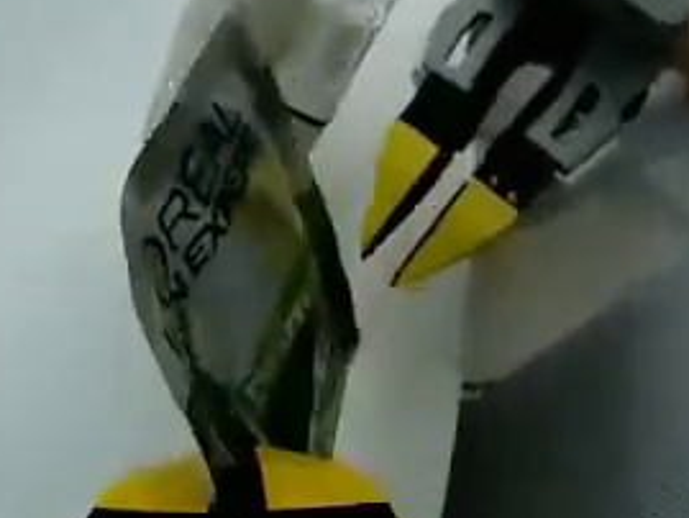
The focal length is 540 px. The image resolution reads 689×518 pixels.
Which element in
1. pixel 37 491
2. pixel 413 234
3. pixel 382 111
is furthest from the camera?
pixel 382 111

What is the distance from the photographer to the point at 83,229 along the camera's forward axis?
0.659 ft

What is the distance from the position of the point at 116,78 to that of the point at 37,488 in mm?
208

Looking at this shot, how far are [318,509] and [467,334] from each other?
0.206 metres

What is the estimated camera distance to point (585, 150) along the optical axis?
17.4cm

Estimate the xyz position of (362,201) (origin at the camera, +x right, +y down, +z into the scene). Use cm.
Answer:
(1.0, -3.1, 29.2)

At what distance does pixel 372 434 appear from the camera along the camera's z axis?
0.718ft

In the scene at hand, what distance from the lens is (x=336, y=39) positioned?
0.158 m

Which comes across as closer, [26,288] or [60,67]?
[26,288]

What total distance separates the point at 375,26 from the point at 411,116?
0.038m

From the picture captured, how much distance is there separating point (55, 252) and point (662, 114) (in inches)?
13.01

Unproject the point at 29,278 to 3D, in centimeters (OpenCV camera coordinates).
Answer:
(-11.6, 0.9, 17.9)

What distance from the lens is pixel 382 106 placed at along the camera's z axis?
1.173 feet

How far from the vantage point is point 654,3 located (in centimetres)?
14.3

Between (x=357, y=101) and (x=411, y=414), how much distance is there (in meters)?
0.205

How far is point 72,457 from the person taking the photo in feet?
0.512

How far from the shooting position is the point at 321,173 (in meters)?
0.289

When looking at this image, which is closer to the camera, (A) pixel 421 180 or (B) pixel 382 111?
(A) pixel 421 180

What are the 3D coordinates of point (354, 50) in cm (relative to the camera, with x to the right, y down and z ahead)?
(0.5, -6.5, 16.3)

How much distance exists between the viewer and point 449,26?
0.617ft

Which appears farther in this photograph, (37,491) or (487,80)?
(487,80)

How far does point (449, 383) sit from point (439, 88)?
0.452 feet

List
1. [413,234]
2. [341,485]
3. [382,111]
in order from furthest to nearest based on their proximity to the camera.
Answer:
[382,111], [413,234], [341,485]
